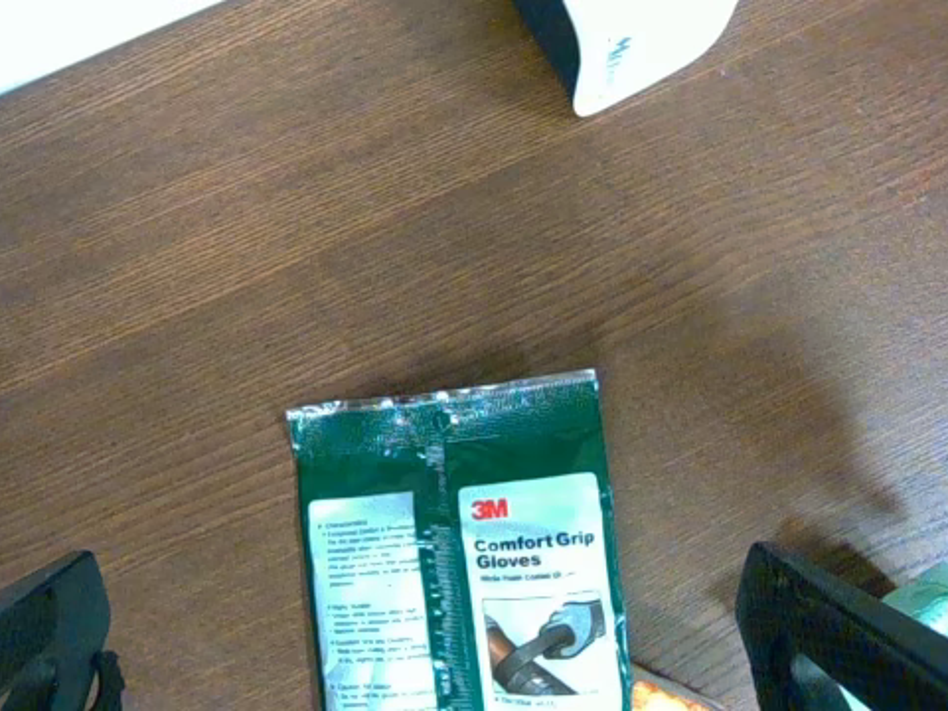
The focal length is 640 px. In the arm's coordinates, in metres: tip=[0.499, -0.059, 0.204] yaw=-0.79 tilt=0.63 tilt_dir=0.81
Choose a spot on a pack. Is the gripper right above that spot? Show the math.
Pack: at (457, 494)
Spot straight below the gripper: (431, 508)
Gap right in the image ~ 0.011 m
Gap up in the image ~ 0.006 m
Image right, in the arm's axes = (cos(yaw), sin(yaw)) = (cos(-0.79), sin(-0.79)) = (0.704, -0.710)
Image up, in the arm's axes = (-sin(yaw), cos(yaw)) = (0.710, 0.704)
Move = gap right * image right + gap up * image up = 0.011 * (0.704, -0.710) + 0.006 * (0.710, 0.704) = (0.012, -0.004) m
Goal = tip + move = (0.499, -0.059) + (0.012, -0.004) = (0.511, -0.063) m
Distance to move = sqrt(0.012**2 + (-0.004)**2) = 0.013 m
Lined up (within 0.02 m)? 0.013 < 0.02, so yes
